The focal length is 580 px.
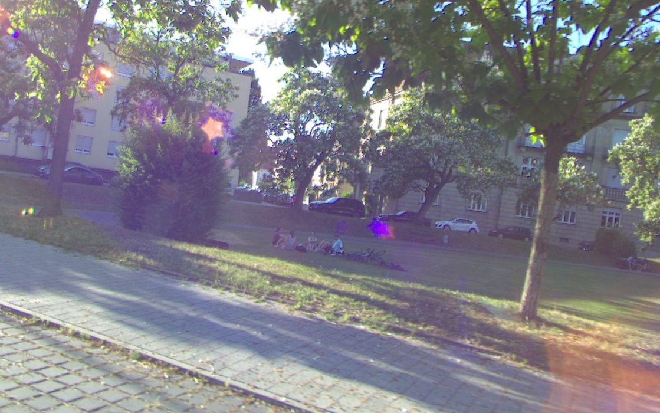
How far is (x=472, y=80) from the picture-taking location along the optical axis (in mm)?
6812

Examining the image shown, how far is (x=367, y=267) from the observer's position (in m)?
20.9

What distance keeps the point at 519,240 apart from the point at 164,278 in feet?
145

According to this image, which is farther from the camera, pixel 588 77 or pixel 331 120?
pixel 331 120

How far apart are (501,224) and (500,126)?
197 ft

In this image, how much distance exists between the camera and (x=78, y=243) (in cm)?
904

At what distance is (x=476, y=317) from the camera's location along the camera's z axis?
7.36m

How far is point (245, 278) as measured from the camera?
797 cm

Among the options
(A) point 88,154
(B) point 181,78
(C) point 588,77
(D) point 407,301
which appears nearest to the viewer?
(C) point 588,77

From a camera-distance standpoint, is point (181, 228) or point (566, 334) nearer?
point (566, 334)

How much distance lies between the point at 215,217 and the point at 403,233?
31042 millimetres

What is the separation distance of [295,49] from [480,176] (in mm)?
36352

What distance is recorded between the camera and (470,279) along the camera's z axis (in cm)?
2220

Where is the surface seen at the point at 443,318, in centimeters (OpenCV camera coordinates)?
(132, 126, 708)

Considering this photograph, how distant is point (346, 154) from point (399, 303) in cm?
3153

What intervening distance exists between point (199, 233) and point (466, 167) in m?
29.6

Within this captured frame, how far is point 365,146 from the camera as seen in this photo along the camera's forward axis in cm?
4043

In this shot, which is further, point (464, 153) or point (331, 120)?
point (464, 153)

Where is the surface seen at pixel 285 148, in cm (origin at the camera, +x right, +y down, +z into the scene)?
(-291, -360, 3728)

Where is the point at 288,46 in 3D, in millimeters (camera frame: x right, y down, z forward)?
(-429, -1557, 5846)

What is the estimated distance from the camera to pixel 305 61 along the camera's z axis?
6389 millimetres

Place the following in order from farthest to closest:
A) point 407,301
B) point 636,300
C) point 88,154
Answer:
point 88,154
point 636,300
point 407,301

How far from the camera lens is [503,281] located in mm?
23280
